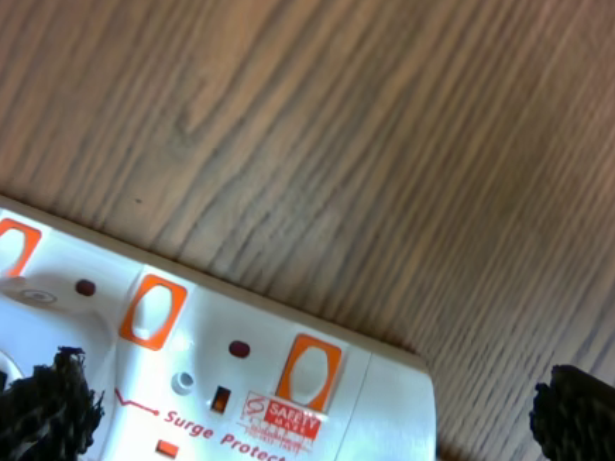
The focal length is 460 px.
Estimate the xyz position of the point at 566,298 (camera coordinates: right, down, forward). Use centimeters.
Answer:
(9.2, 2.4, 15.9)

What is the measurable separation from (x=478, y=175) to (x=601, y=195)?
0.043 meters

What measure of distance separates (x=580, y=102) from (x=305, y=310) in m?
0.123

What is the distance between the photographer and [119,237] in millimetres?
175

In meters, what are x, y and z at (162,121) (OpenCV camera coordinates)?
(-0.054, -0.041, 0.172)

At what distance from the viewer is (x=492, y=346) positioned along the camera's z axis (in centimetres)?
16.2

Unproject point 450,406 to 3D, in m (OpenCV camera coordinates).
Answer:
(0.052, 0.064, 0.164)

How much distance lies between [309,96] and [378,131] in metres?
0.028

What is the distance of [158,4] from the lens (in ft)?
0.562

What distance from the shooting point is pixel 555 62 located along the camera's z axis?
15.6 centimetres

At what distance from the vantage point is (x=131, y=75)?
173 millimetres

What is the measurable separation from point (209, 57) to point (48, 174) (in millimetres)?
76

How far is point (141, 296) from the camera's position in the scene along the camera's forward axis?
15.1 centimetres

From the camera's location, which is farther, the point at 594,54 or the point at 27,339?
the point at 594,54

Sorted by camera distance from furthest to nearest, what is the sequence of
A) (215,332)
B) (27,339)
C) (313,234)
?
(313,234), (215,332), (27,339)

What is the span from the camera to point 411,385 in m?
0.143

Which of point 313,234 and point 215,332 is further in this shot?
point 313,234

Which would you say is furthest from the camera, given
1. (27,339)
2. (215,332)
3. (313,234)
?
(313,234)

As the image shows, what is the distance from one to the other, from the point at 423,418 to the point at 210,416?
0.218ft

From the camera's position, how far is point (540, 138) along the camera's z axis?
0.158 metres

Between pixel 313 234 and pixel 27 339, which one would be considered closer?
pixel 27 339

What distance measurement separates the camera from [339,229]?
0.167m

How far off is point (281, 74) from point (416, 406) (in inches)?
4.84
